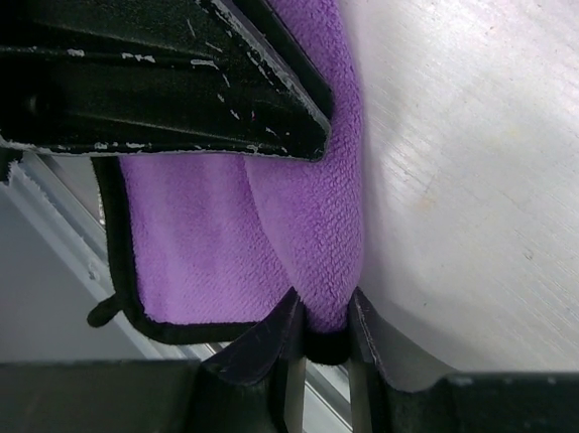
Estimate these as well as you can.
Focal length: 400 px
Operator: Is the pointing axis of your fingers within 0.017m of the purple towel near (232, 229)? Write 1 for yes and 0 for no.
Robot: 0
